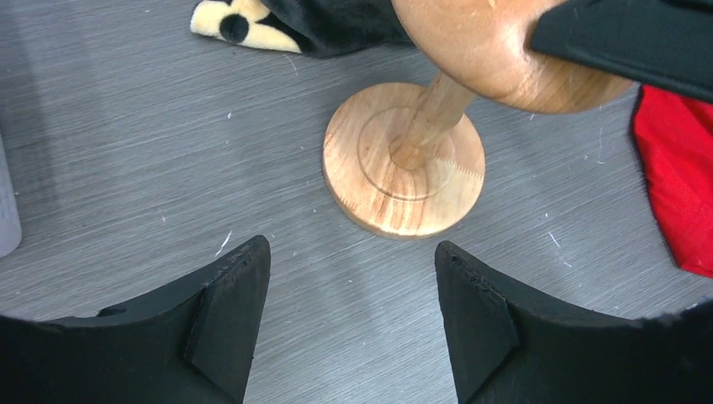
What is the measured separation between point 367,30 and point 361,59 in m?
0.032

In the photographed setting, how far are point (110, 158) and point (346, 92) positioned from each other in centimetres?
22.8

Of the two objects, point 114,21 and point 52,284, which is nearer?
point 52,284

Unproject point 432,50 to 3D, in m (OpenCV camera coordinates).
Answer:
(0.030, -0.061, 0.144)

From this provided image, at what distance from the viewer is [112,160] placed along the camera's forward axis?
1.055 feet

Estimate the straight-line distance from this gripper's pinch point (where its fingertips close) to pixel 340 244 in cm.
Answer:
18.1

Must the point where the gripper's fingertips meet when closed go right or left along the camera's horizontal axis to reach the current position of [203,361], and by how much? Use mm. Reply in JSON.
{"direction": "left", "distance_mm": 33}

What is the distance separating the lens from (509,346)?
0.076 metres

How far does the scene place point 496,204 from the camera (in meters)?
0.361

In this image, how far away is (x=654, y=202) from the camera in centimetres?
38.3

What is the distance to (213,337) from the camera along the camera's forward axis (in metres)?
0.090

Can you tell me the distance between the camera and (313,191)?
1.112 ft

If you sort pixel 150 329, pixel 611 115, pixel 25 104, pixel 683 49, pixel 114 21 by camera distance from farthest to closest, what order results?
pixel 611 115, pixel 114 21, pixel 25 104, pixel 683 49, pixel 150 329

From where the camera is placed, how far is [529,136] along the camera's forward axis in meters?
0.389

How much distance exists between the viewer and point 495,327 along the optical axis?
85 millimetres

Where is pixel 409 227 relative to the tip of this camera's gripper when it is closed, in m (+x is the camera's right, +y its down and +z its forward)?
(0.049, 0.003, 0.172)

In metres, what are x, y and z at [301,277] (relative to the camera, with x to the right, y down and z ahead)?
(-0.048, 0.063, 0.316)

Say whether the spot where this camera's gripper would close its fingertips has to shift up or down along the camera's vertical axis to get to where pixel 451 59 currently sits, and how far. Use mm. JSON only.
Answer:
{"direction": "up", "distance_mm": 73}

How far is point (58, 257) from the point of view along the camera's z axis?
29.4 centimetres

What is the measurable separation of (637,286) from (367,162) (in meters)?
0.297

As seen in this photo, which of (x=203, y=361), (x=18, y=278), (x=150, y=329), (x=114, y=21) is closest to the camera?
(x=150, y=329)

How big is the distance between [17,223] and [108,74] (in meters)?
0.154

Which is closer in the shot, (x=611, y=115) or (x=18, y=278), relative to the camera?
(x=18, y=278)

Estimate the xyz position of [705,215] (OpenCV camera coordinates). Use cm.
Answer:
(37.0, 1.1, 38.1)

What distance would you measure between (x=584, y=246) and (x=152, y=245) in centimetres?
40.6

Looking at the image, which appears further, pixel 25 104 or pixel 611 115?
pixel 611 115

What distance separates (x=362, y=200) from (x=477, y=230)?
0.118 metres
